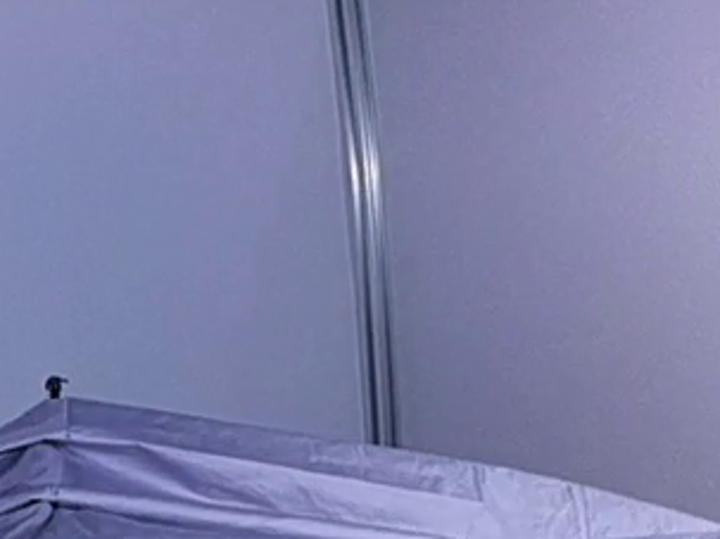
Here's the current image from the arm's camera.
How far from the camera would you say the surface at (x=155, y=108) is?
Options: 1.192 m | 0.711 m
=> 0.711 m
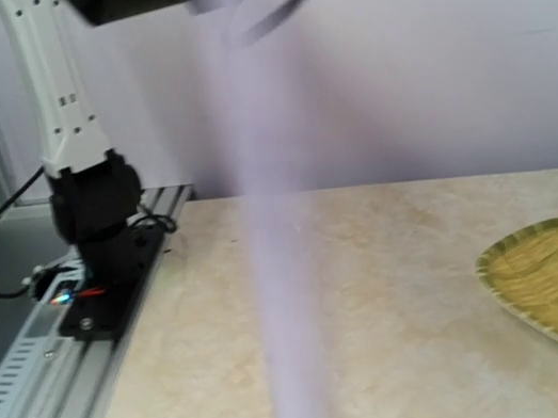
How far from the camera would you say the surface at (x=557, y=365) is?
Options: 0.402 m | 1.040 m | 0.647 m | 1.672 m
=> 0.402 m
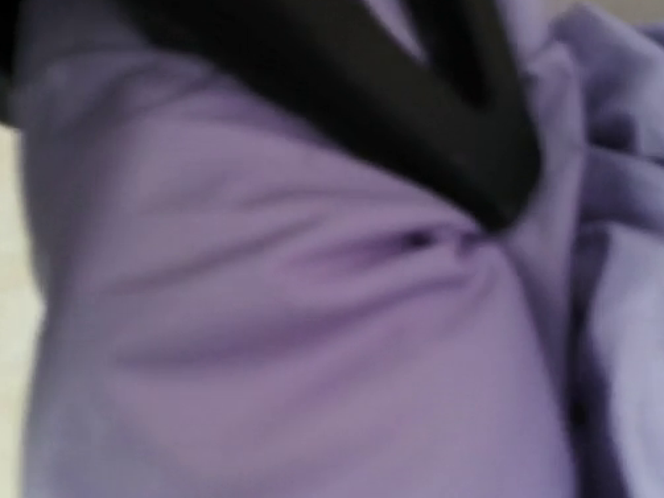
How far from the camera would you say the surface at (x=9, y=379) is?
Options: 0.062 m | 0.035 m | 0.194 m | 0.110 m
=> 0.194 m
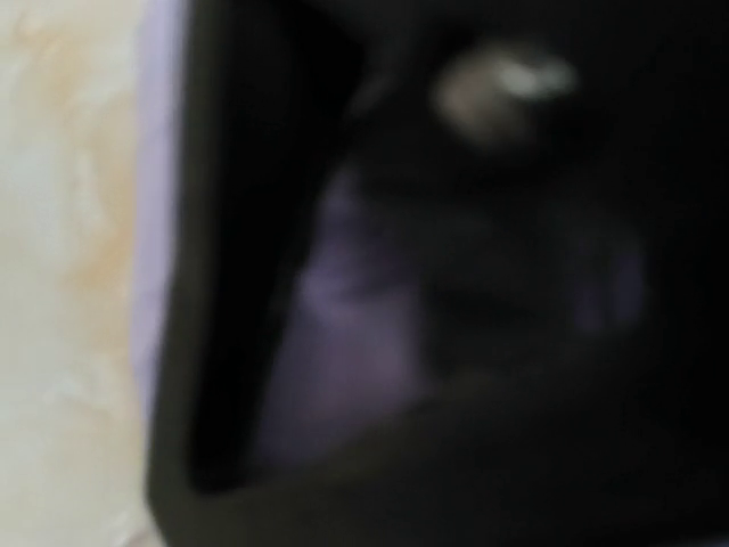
How far from the camera would you say the surface at (x=97, y=59) is?
Options: 0.144 m | 0.090 m
=> 0.090 m
